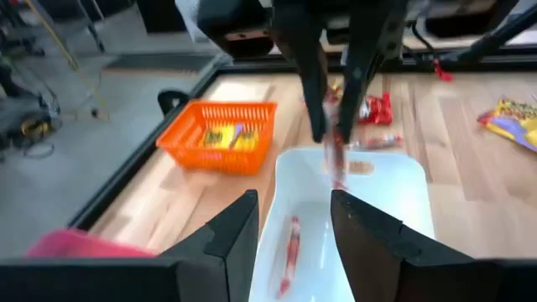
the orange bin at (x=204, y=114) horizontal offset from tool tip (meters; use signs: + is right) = -0.12
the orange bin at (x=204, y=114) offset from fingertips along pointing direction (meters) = 0.36
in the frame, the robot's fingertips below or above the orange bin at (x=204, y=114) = below
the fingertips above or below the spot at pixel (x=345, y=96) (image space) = below
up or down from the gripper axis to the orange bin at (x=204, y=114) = down
